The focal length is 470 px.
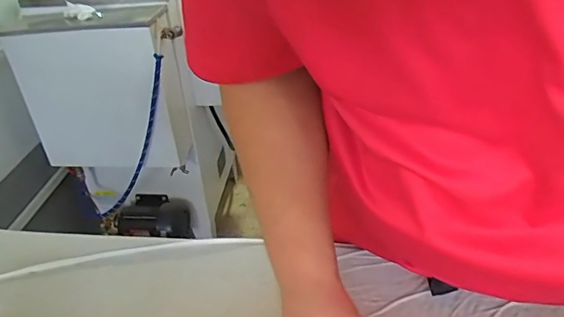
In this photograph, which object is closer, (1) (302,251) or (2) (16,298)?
(1) (302,251)

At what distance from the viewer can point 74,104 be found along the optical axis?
1.105 m

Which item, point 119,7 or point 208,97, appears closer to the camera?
point 119,7

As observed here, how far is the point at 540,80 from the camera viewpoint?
22.9cm

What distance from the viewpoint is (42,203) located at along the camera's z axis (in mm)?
1286

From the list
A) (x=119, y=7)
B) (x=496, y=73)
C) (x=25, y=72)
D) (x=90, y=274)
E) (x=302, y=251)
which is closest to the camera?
(x=496, y=73)

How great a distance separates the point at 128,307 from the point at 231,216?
48.69 inches

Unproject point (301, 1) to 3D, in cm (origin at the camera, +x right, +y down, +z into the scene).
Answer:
(1.1, -8.6, 26.0)

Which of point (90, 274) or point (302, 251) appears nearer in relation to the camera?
point (302, 251)

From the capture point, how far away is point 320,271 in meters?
0.348

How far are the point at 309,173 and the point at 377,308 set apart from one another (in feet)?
0.489

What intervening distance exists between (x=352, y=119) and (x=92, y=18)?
88.5 centimetres

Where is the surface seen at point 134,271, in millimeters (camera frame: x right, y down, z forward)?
(-156, 119, 500)

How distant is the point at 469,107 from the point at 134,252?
39.1 cm

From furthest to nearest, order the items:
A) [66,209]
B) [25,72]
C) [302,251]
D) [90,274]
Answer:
[66,209], [25,72], [90,274], [302,251]

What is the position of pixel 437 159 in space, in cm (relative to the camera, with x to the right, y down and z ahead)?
(10.4, 0.1, 31.8)

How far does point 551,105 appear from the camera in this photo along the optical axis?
0.234 metres

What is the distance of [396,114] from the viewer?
0.309m

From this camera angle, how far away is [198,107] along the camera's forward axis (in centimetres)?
132.5

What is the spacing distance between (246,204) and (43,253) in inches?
47.05

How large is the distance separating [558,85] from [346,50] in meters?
0.110

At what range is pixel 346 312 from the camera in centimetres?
33.0

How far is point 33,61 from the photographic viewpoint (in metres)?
0.969
